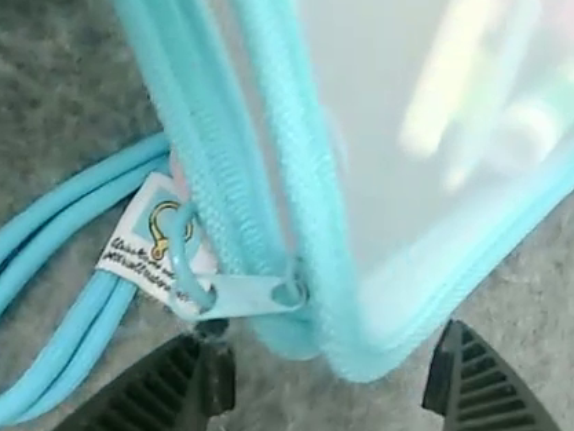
Measured in 3D, the distance from point (x=15, y=156) to the small white label at (x=139, y=249) is 3.7 centimeters.
The camera is separated from the small white label at (x=139, y=249) by 15.9 centimeters.
From where the picture was taken, point (x=99, y=376) is about 16.0 centimeters away.
As the crow flies, point (x=120, y=77) to point (x=99, y=376) is 7.7 centimeters.
